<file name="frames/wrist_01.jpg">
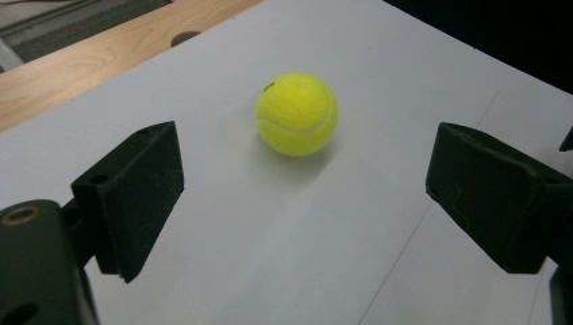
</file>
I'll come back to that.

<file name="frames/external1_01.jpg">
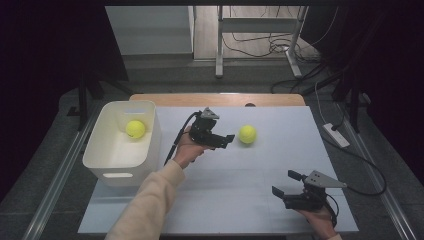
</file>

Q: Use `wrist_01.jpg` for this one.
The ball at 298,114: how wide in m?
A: 0.062 m
